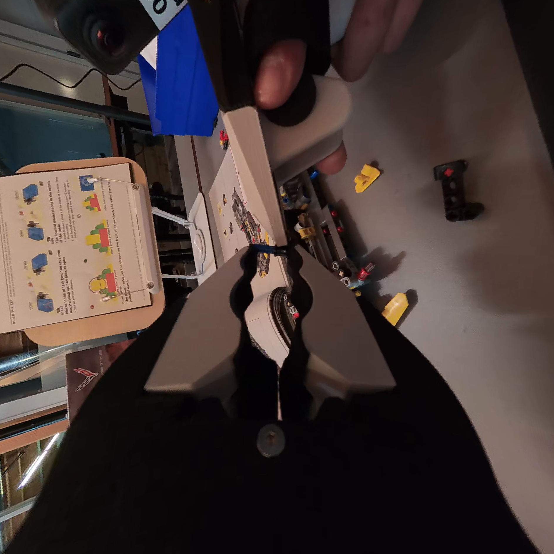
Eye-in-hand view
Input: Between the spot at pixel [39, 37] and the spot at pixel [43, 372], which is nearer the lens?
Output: spot at pixel [43, 372]
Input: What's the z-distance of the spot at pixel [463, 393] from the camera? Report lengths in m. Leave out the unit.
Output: 0.150
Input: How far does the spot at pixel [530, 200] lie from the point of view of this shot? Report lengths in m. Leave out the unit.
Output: 0.116
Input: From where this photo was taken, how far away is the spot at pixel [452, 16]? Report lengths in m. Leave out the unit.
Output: 0.132
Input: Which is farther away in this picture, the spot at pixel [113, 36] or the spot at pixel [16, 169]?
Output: spot at pixel [16, 169]
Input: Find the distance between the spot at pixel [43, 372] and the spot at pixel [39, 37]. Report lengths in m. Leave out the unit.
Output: 4.697
